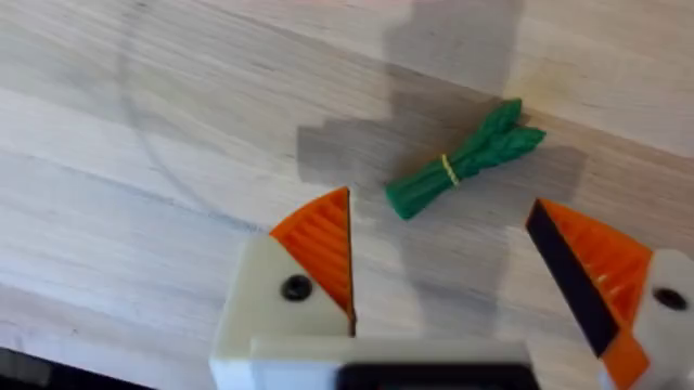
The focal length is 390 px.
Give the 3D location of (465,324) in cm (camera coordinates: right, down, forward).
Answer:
(9.7, 10.0, 31.5)

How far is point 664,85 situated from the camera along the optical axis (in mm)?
226

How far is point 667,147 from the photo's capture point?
241 mm

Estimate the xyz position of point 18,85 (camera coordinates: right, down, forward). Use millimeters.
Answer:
(-221, -78, 269)

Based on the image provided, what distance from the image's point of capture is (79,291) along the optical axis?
0.345 meters

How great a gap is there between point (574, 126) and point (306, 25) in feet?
0.568

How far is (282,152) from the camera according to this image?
0.881ft

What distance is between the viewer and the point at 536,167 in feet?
0.834

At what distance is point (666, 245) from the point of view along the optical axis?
267 millimetres

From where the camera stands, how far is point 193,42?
0.245m

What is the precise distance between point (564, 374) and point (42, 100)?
1.470 feet

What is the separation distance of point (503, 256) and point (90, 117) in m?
0.307

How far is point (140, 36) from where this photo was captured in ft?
0.809

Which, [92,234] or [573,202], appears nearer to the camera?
[573,202]

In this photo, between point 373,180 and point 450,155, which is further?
point 373,180

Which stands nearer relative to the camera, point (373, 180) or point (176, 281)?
point (373, 180)

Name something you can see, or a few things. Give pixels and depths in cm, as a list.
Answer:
- small dark green leafy vegetable (464, 159): 24.1 cm

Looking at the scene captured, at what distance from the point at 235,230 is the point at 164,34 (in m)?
0.141
